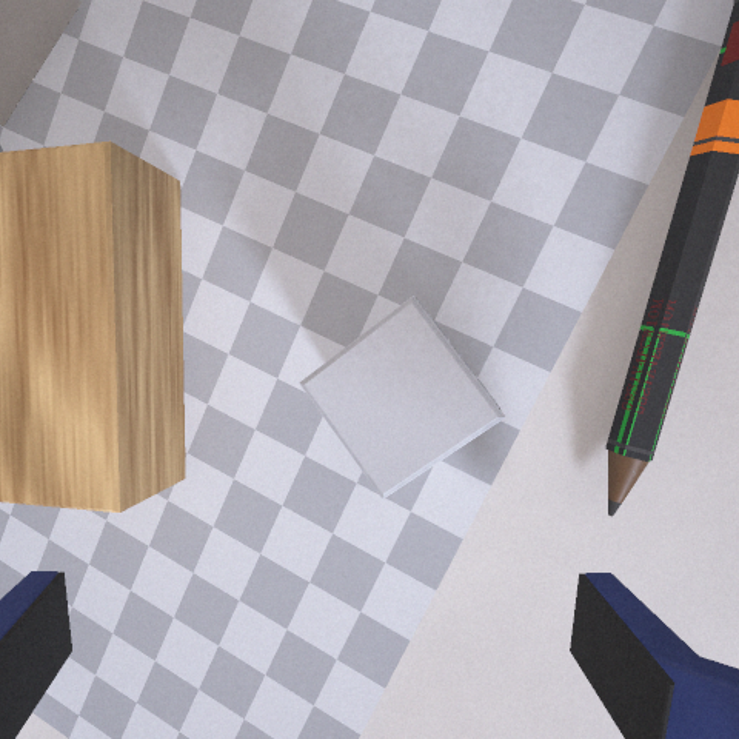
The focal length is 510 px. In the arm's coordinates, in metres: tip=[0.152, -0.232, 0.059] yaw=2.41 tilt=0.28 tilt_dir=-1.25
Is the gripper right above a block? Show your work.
Block: pixel (401, 397)
Spot straight below the gripper: (355, 544)
Offset right in the picture ≈ 0.014 m
Offset up in the picture ≈ 0.044 m
Picture right, in the arm's axes = (cos(yaw), sin(yaw)) = (cos(2.41), sin(2.41)) = (-0.744, 0.668)
Picture up, in the arm's axes = (-sin(yaw), cos(yaw)) = (-0.668, -0.744)
Move = offset right * picture right + offset up * picture up = 0.014 * (-0.744, 0.668) + 0.044 * (-0.668, -0.744) = (-0.040, -0.023) m
Target = tip + move = (0.152, -0.232) + (-0.040, -0.023) = (0.112, -0.255) m
Distance to move = sqrt((-0.040)^2 + (-0.023)^2) = 0.046 m
Lined up (within 0.02 m)? 0.046 >= 0.02, so no
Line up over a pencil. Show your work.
Pencil: pixel (692, 239)
Spot straight below the gripper: (355, 544)
Offset right in the picture ≈ 0.073 m
Offset up in the picture ≈ 0.078 m
Picture right, in the arm's axes = (cos(yaw), sin(yaw)) = (cos(2.41), sin(2.41)) = (-0.744, 0.668)
Picture up, in the arm's axes = (-sin(yaw), cos(yaw)) = (-0.668, -0.744)
Move = offset right * picture right + offset up * picture up = 0.073 * (-0.744, 0.668) + 0.078 * (-0.668, -0.744) = (-0.106, -0.009) m
Target = tip + move = (0.152, -0.232) + (-0.106, -0.009) = (0.046, -0.241) m
Distance to move = sqrt((-0.106)^2 + (-0.009)^2) = 0.106 m
Lined up to begin with (within 0.02 m)? 0.106 >= 0.02, so no
